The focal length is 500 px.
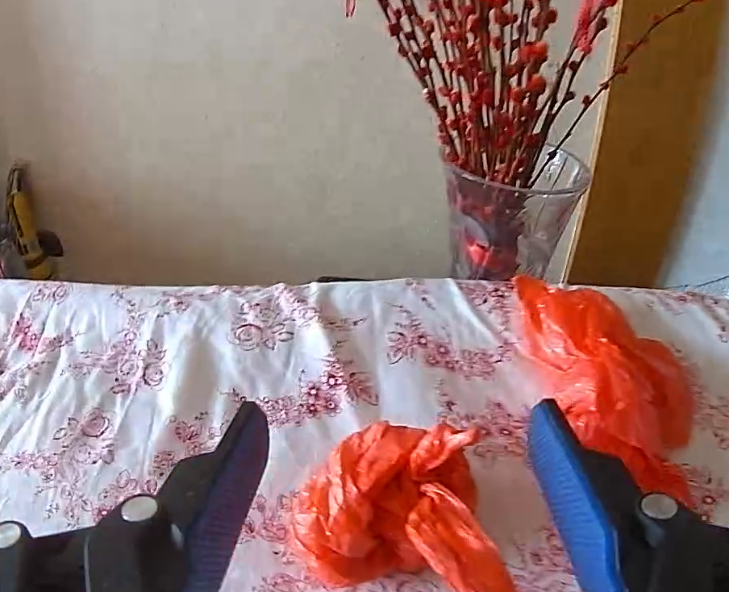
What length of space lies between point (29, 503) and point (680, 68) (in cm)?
80.3

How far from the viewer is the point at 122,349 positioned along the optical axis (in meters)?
0.261

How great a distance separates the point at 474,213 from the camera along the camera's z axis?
0.401m

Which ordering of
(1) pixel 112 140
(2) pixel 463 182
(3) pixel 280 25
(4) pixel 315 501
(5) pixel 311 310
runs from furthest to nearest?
(1) pixel 112 140 → (3) pixel 280 25 → (2) pixel 463 182 → (5) pixel 311 310 → (4) pixel 315 501

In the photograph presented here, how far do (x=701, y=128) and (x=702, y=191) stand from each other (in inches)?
4.52

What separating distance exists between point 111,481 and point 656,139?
0.742m

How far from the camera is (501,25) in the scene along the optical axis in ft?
0.924

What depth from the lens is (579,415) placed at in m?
0.197

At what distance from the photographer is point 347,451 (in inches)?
6.67

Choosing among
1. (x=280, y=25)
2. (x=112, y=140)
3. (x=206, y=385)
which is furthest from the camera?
(x=112, y=140)

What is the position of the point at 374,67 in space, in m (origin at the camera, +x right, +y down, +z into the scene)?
(0.010, -0.306, 0.615)

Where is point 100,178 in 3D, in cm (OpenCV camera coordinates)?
(-46.2, -20.0, 75.8)

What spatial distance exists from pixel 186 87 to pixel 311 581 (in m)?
0.685

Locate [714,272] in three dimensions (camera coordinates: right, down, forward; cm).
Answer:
(62.9, -4.1, 73.4)

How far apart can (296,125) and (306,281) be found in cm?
27.5

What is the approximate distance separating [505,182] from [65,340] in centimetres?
34.5

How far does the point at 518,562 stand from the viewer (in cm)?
17.1

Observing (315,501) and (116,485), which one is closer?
(315,501)

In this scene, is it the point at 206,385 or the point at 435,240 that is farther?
the point at 435,240

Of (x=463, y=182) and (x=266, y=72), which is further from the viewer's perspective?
(x=266, y=72)

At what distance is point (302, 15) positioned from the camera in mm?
579

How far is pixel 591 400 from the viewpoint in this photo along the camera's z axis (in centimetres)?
19.0

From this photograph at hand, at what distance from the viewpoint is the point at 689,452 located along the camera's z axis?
0.671 feet
